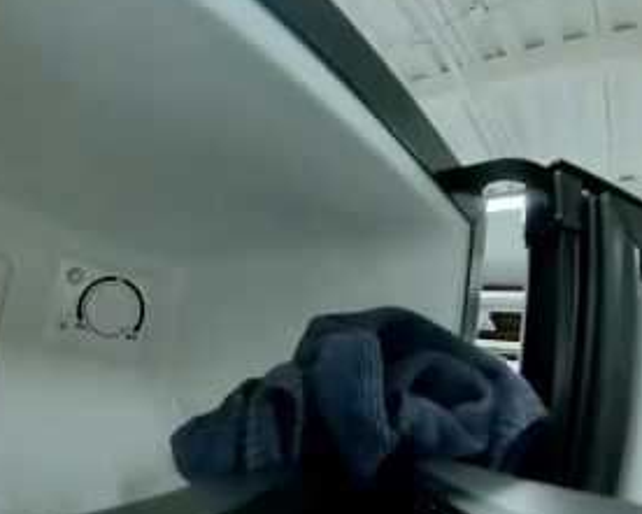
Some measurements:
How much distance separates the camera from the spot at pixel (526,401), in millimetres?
100 millimetres.

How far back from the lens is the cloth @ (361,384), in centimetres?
9.8 centimetres.

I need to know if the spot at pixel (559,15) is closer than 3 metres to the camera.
Yes.

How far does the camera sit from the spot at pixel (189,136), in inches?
3.8 inches.

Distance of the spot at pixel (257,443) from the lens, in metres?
0.093 metres.

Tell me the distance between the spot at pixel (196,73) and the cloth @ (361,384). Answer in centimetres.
9.0 centimetres.

